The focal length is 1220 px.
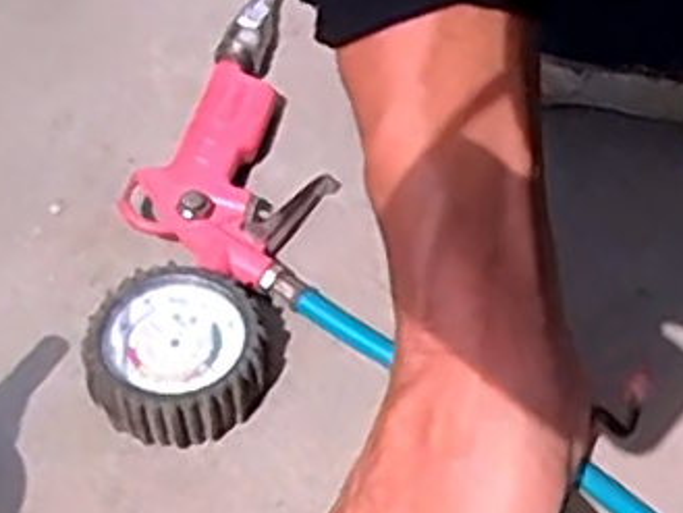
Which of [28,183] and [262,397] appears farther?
[28,183]

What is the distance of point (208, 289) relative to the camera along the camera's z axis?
1.635ft

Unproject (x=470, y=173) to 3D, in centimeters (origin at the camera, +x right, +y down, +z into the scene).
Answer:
(3.6, -2.3, 33.6)

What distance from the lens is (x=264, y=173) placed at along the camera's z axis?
57.8cm

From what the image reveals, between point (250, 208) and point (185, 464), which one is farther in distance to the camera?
point (250, 208)

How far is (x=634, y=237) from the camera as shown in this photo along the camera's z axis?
554 mm

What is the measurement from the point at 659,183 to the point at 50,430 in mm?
297

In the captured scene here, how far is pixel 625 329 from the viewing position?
1.724 feet

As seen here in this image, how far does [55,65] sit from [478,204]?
345 millimetres

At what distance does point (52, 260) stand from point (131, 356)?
3.38 inches

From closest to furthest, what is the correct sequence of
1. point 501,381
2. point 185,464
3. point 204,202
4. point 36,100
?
point 501,381
point 185,464
point 204,202
point 36,100

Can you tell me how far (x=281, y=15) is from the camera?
0.636 meters

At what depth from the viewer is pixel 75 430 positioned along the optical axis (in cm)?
49.2

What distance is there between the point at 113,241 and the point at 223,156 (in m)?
0.063

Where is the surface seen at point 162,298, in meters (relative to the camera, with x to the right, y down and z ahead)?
(-0.072, 0.017, 0.497)

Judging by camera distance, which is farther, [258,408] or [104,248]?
[104,248]

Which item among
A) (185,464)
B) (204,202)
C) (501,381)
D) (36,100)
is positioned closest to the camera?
(501,381)

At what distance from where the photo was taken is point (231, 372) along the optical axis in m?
0.473

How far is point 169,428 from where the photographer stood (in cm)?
47.4

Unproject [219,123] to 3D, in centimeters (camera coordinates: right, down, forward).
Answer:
(-5.7, -6.1, 56.5)

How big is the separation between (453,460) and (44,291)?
0.268m

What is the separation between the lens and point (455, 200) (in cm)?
33.2

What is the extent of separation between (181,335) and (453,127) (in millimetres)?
193
